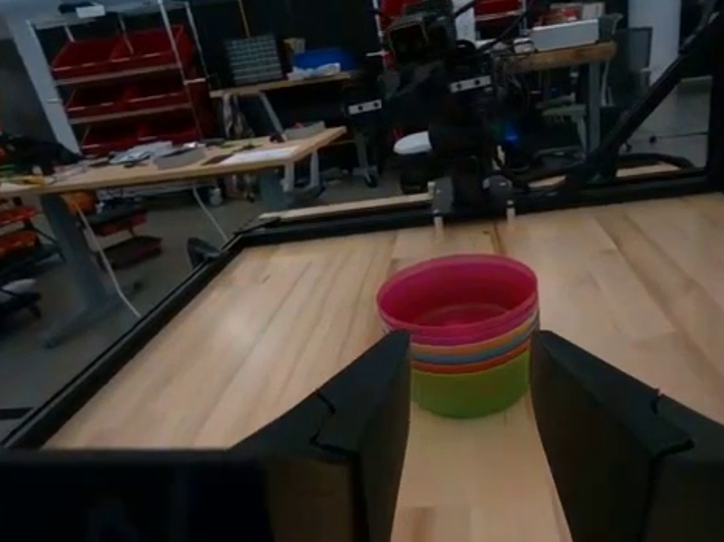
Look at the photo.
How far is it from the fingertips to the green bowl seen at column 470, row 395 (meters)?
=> 0.246 m
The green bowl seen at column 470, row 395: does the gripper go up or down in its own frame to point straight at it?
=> down
